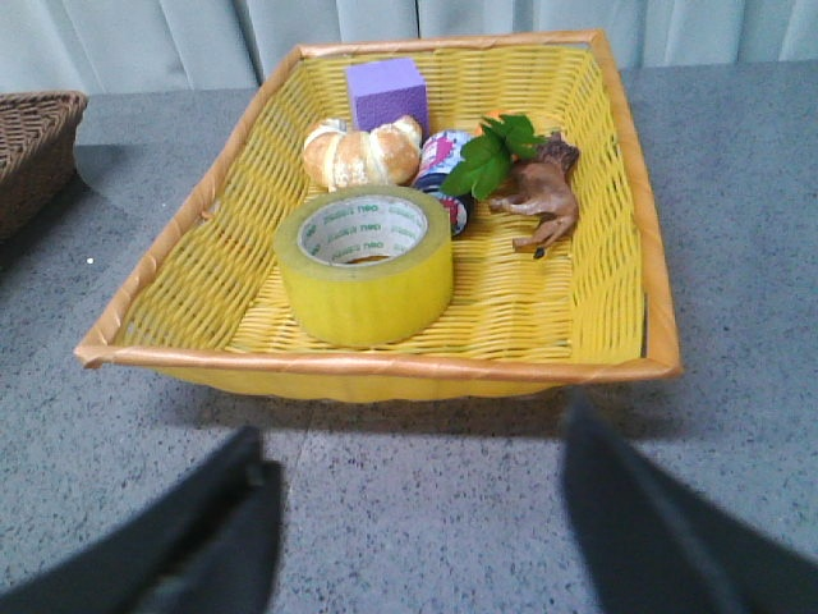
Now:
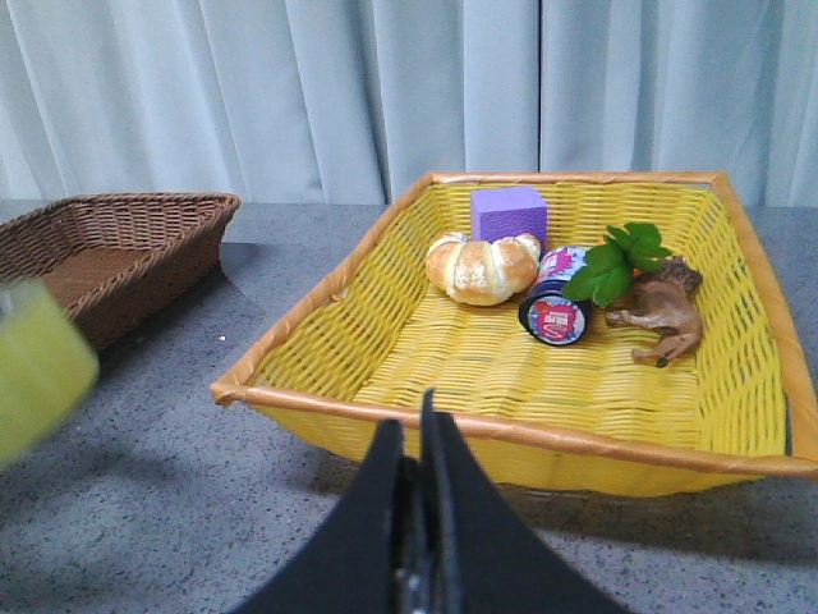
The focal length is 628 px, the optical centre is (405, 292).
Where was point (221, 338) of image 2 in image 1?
[89, 260]
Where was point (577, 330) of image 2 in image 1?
[460, 223]
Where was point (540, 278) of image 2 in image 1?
[421, 170]
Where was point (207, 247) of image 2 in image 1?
[58, 156]
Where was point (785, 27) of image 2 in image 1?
out of view
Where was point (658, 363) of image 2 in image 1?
[536, 253]
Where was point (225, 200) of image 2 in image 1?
[69, 99]
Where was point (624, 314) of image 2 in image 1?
[504, 203]
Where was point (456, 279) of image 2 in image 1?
[336, 177]
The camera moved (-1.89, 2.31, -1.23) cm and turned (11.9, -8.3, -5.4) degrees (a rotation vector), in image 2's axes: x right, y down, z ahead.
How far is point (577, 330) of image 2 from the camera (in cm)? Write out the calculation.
Same point in image 1: (460, 223)
Lens distortion: small
With the camera's turn undone = (460, 223) rotated by (-11.9, 8.3, 5.4) degrees = (554, 364)
Shift in y = 364 − 330 = 34 px
Pixels from centre = 364 − 292 = 72 px
Depth = (focal length × move down − pixels from centre × move ahead) / shift = (628 × 2.31 − 72 × (-1.23)) / 34 = (1450.68 − (-88.56)) / 34 = 1539.24 / 34 = 45.3 cm
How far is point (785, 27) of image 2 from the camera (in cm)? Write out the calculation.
Same point in image 1: out of view, so can't triangulate
Depth ≈ 61.6 cm
